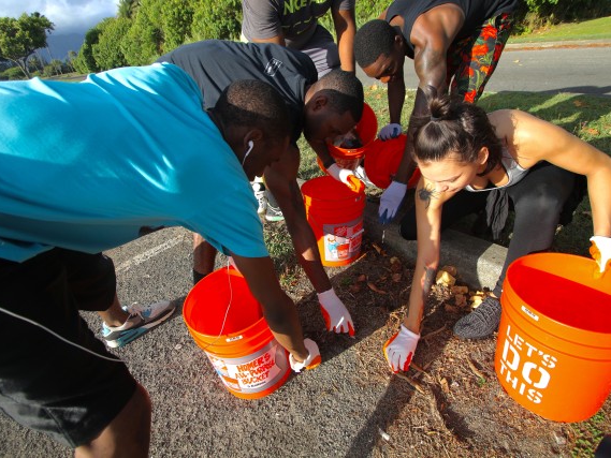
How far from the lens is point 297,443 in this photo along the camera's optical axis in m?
1.71

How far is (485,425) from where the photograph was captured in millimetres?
1661

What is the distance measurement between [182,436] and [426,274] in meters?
1.44

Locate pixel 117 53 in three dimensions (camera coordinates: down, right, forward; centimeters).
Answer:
(-1482, -1582, 3200)

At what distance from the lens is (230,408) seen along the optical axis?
1916 mm

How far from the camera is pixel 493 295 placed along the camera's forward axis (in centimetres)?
211

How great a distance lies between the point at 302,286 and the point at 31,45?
65.1 m

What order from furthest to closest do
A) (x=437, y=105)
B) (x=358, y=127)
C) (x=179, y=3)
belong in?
(x=179, y=3), (x=358, y=127), (x=437, y=105)

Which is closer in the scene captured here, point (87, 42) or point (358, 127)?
point (358, 127)

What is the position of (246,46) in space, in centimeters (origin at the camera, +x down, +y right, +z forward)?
(-100, -32, 208)

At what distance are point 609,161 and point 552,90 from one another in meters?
4.78

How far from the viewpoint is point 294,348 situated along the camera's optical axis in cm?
172

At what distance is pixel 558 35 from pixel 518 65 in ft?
14.1

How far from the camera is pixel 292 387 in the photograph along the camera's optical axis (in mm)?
1953

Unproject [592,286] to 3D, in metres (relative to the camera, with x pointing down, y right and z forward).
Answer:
(0.25, 1.25, 1.67)

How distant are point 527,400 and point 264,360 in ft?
3.77

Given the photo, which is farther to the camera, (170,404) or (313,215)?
(313,215)

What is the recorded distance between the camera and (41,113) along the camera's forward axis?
97cm

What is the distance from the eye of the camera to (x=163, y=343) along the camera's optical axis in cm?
232

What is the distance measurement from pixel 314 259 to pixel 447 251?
0.89 metres

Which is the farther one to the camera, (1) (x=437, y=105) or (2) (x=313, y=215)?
(2) (x=313, y=215)

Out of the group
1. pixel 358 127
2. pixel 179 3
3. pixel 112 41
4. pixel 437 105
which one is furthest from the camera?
pixel 112 41

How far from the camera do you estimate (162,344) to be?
2.31m
